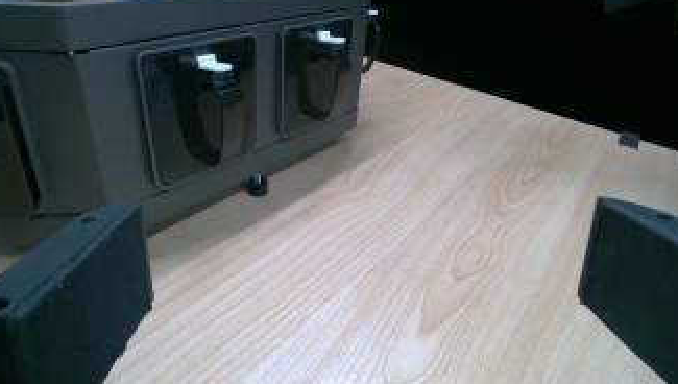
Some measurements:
What is the true 3D distance from the spot at pixel x=174, y=332 to the spot at pixel x=316, y=364 (inches)? Tell me briefly.

About 2.9 inches apart.

depth of the spot at pixel x=608, y=86
In inches, please. Tell me briefly.

Somewhere near 38.5 inches.

What depth does the camera see the spot at pixel x=23, y=182 at (inches)? Tell me briefly.

Depth: 8.7 inches.

What depth would a depth sensor at the camera report for the spot at pixel x=570, y=97 (inches)? Tell me briefly.

About 40.8 inches.

What is the depth value of the spot at pixel x=316, y=364 (inches)? Answer in a sentence.

That's 8.8 inches.

